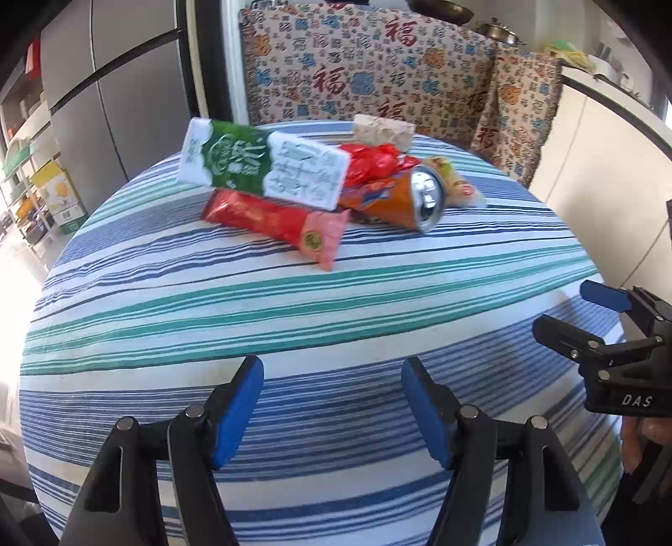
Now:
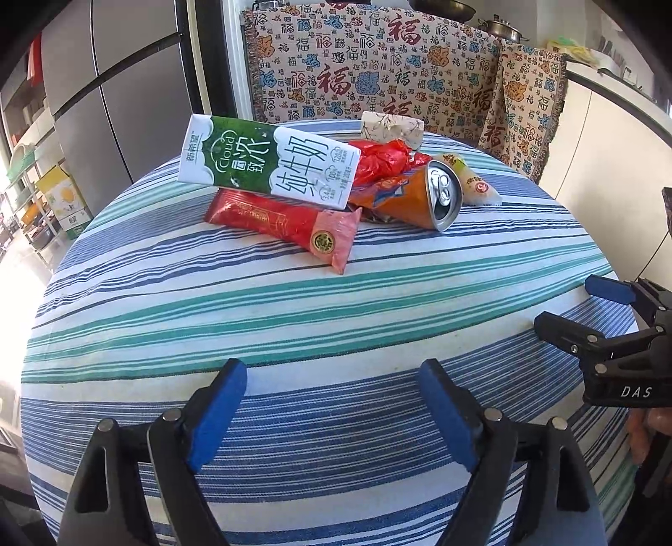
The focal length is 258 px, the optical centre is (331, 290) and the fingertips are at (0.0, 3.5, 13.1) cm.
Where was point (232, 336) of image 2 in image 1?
[226, 327]
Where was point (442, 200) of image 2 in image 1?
[427, 203]
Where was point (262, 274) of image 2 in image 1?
[255, 271]
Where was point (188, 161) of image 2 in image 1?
[187, 162]
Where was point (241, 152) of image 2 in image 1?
[238, 155]
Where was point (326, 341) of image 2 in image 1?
[312, 332]
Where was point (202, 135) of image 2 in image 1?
[201, 138]
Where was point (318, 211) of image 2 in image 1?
[308, 212]
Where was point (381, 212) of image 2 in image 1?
[368, 213]
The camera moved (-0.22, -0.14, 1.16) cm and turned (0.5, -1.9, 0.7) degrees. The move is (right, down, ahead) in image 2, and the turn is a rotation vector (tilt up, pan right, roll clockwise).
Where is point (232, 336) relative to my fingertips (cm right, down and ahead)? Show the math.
Same point in image 1: (226, 327)
Lens distortion: small
Corrected for the turn = (226, 327) rotated by (-0.5, 1.9, -0.7) degrees = (236, 330)
Parallax in y = 330 - 336 = -6 px, too small to triangulate
Estimated depth ≈ 13.2 cm
Right of the camera ≈ -5.4 cm
Down from the camera ≈ 2.5 cm
Offset = (right, down, depth) - fingertips = (-5.4, 2.5, 13.2) - (0.0, 3.5, 13.1) = (-5.4, -1.0, 0.1) cm
Is that point where the fingertips would close? no
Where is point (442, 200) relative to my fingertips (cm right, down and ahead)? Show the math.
Same point in image 1: (427, 203)
Lens distortion: too large to triangulate
Estimated depth ≈ 16.7 cm
Right of the camera ≈ 8.1 cm
Down from the camera ≈ -6.5 cm
Offset = (right, down, depth) - fingertips = (8.1, -6.5, 16.7) - (0.0, 3.5, 13.1) = (8.1, -10.0, 3.6) cm
Is that point where the fingertips would close? no
